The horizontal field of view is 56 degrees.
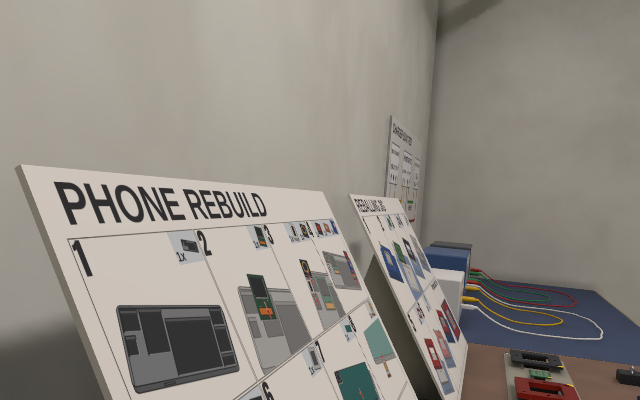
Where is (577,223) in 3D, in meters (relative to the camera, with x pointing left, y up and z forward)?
(-0.913, -0.083, 2.148)

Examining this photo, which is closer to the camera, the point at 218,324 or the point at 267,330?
the point at 218,324

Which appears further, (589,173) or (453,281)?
(589,173)

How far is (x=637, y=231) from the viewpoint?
209.6cm

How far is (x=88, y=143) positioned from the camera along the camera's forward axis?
0.38 metres

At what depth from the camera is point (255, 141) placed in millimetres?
637

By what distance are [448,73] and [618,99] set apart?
595 mm

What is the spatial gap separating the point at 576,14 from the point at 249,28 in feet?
6.25

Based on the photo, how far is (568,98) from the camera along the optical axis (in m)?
2.16

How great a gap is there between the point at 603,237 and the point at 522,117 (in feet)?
1.67

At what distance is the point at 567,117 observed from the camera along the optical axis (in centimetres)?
216.0

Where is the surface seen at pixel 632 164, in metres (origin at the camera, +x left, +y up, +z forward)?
(-1.084, 0.123, 2.102)

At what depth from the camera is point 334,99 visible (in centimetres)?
93.4

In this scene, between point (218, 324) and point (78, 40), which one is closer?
point (218, 324)

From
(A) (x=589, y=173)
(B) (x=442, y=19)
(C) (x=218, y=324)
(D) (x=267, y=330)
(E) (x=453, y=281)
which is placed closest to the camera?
(C) (x=218, y=324)

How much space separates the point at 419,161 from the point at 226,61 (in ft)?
5.03

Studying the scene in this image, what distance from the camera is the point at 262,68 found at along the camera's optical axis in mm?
640

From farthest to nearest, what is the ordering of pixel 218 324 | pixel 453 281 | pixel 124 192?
pixel 453 281 > pixel 218 324 > pixel 124 192

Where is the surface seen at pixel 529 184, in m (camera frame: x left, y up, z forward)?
(-0.758, 0.056, 2.192)

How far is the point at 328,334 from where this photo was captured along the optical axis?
445 millimetres

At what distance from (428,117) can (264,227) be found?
1.92 meters

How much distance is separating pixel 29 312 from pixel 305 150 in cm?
51.0

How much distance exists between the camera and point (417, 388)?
0.80 m
